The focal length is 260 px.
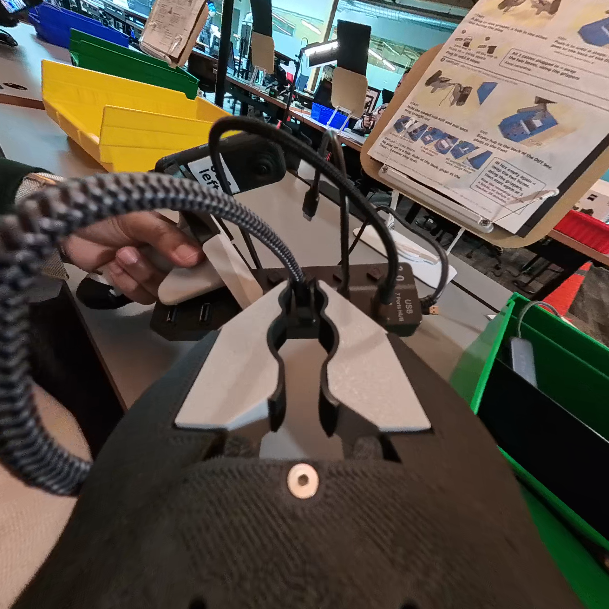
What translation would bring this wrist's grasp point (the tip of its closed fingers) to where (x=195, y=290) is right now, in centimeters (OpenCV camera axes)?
(-7.0, 0.6, 1.2)

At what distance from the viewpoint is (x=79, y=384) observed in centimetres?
20.3

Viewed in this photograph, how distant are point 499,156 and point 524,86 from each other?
10.7cm

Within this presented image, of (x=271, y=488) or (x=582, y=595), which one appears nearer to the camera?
(x=271, y=488)

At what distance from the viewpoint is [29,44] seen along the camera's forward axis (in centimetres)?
86.1

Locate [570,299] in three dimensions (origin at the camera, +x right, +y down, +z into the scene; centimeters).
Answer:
(244.4, -4.5, 234.8)

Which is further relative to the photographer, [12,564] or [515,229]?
[515,229]

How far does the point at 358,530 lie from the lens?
44 mm

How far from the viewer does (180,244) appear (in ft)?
0.556

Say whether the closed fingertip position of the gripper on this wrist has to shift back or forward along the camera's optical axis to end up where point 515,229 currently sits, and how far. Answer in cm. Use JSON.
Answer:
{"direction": "forward", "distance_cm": 22.8}

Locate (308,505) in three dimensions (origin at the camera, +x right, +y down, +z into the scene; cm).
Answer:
(0.1, 3.7, 4.7)

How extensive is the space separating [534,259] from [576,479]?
14.049 feet

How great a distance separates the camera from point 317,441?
213mm

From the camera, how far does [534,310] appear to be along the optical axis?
312mm

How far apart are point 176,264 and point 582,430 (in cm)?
33.8

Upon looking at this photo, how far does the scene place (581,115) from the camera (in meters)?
0.355

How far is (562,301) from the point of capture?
2372mm

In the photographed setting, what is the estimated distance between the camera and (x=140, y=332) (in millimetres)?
234

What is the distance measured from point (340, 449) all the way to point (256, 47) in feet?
10.575

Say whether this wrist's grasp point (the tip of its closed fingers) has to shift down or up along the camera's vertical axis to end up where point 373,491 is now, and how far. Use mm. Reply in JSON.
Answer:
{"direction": "down", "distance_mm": 50}

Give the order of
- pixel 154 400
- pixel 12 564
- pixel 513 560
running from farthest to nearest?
1. pixel 12 564
2. pixel 154 400
3. pixel 513 560

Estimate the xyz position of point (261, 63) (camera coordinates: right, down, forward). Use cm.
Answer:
(-38.7, -218.6, 231.8)

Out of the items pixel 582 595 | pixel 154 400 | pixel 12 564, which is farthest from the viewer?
pixel 582 595

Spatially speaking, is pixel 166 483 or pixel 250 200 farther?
pixel 250 200

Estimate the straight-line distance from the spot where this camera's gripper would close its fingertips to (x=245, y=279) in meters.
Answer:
0.037

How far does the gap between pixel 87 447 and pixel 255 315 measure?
0.201 m

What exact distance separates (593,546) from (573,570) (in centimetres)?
3.2
